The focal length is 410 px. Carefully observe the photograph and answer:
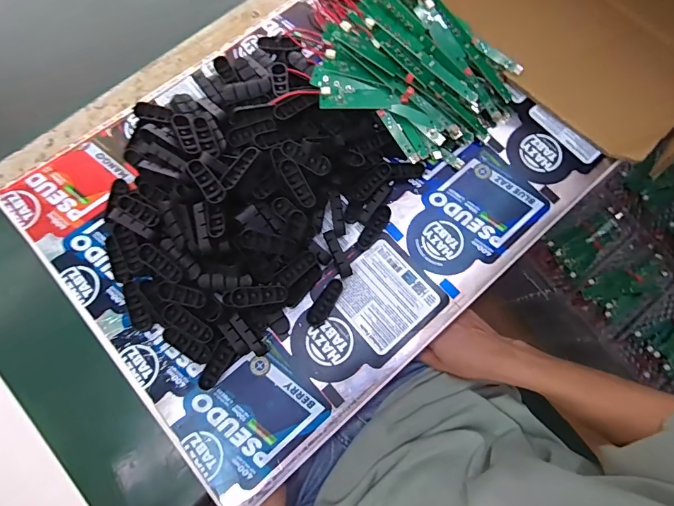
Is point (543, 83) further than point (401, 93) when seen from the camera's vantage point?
Yes

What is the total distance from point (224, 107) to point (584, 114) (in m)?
0.489

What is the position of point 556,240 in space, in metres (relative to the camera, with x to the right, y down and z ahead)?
(0.387, -0.022, 0.726)

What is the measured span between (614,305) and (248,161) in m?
0.663

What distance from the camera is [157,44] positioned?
0.889m

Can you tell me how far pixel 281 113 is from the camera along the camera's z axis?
39.8 cm

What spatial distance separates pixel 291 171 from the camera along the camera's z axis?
0.374 meters

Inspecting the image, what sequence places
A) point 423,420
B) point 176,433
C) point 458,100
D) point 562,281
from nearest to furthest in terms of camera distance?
point 176,433, point 458,100, point 423,420, point 562,281

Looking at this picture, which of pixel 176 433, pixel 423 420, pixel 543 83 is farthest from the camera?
pixel 543 83

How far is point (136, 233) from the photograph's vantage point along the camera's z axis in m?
0.371

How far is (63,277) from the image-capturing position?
1.259 feet

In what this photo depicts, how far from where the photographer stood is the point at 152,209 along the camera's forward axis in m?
0.383

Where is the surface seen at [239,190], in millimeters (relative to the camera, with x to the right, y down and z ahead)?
(-88, -56, 368)

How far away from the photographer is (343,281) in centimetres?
39.0

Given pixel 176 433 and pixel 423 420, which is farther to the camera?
pixel 423 420

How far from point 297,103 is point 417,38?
0.446 ft

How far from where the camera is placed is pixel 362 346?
37.3cm

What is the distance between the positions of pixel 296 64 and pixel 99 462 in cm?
41.7

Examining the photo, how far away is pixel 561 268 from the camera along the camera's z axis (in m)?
0.719

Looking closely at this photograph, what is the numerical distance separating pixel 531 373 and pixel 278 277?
0.303 meters

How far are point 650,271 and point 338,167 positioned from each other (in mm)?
636

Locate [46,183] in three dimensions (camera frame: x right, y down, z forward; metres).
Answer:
(-0.282, -0.068, 0.399)

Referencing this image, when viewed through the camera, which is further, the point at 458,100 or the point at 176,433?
the point at 458,100
